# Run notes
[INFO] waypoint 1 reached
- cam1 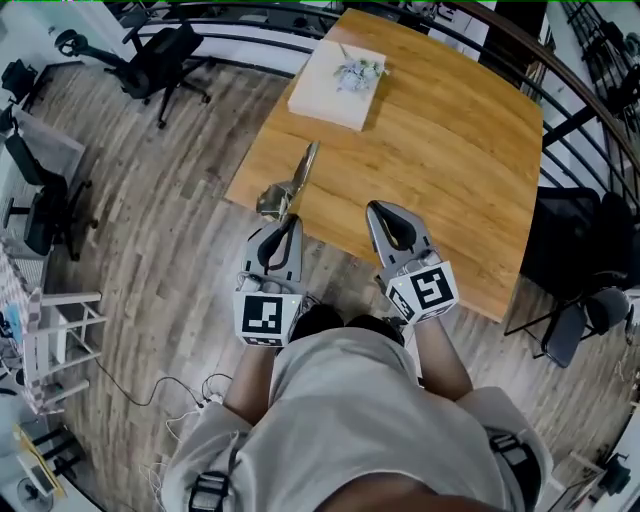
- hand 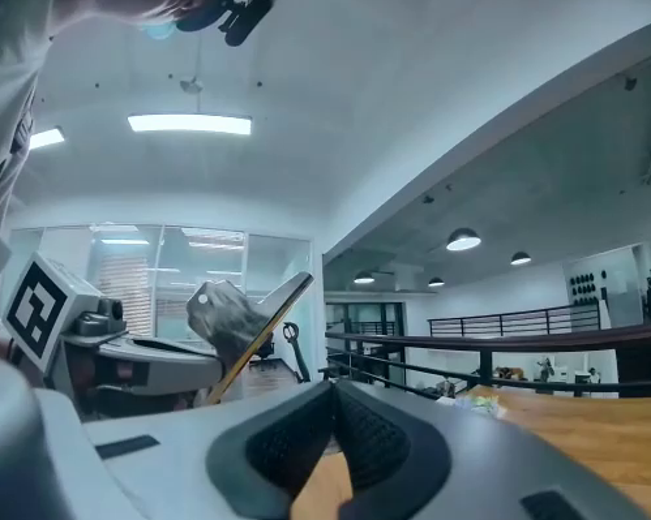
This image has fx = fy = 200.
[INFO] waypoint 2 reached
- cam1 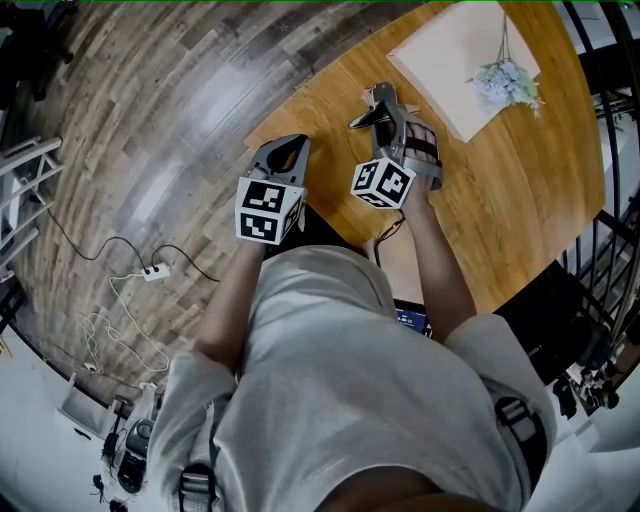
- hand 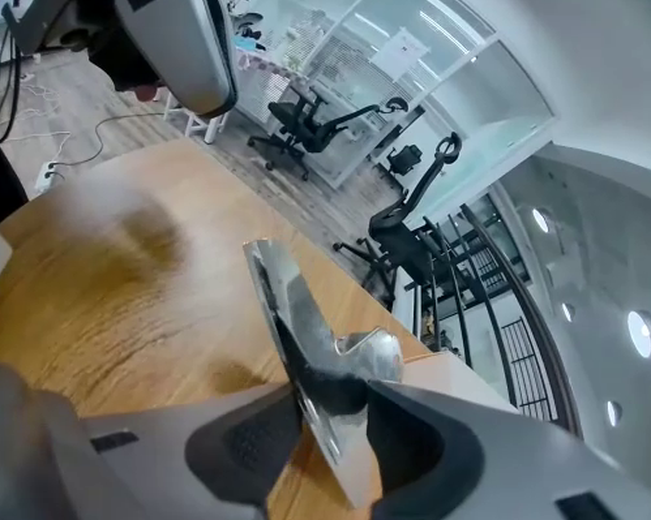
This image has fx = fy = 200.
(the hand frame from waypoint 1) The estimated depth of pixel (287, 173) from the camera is 9.8 ft.
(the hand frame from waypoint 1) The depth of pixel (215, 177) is 8.2 ft.
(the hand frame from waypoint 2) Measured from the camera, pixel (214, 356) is 0.3 ft away.
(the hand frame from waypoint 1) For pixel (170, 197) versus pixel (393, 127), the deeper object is pixel (170, 197).
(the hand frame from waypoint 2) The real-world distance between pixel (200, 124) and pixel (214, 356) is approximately 6.7 ft.
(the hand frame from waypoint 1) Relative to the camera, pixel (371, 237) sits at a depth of 17.1 ft.
